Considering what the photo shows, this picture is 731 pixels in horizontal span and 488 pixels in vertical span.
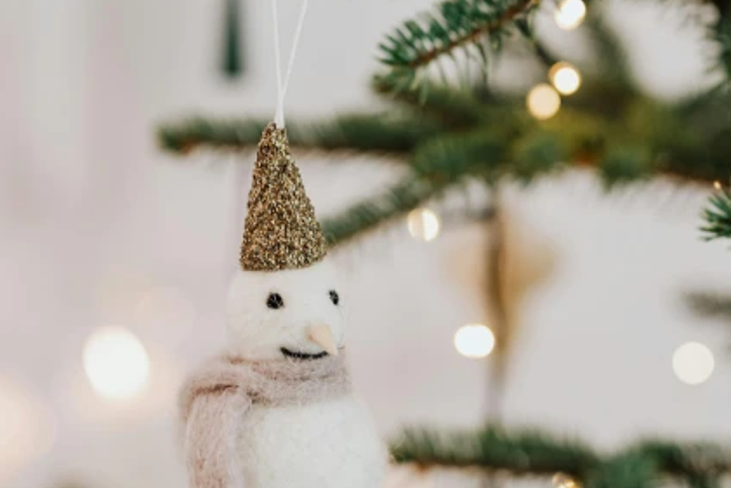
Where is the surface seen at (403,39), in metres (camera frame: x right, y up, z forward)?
(0.02, 0.08, 0.46)

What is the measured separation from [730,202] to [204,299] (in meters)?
1.13

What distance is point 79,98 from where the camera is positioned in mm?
1521

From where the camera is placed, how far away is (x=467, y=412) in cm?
146

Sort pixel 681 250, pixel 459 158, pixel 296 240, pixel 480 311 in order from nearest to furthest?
pixel 296 240 < pixel 459 158 < pixel 480 311 < pixel 681 250

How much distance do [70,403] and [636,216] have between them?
2.60ft

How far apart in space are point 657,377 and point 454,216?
80 centimetres

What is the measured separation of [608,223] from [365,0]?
0.42 meters

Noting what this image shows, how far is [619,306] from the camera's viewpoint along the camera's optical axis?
1.41m

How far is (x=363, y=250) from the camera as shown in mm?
663

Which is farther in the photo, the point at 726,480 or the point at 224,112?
the point at 224,112

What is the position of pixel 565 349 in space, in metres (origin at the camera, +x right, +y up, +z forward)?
(0.26, -0.14, 1.42)

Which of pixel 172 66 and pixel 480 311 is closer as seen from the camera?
pixel 480 311

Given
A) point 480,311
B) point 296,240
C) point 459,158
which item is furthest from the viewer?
point 480,311

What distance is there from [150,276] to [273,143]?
1094mm

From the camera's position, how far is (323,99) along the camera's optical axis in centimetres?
143

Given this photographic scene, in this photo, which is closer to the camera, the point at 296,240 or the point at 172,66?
the point at 296,240

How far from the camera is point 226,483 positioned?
1.30 feet

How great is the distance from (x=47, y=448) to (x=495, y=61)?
1.04 meters

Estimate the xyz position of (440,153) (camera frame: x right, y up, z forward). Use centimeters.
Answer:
(4, 5, 57)

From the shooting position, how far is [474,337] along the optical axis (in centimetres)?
71

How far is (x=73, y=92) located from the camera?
4.96ft

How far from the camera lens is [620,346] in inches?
55.8
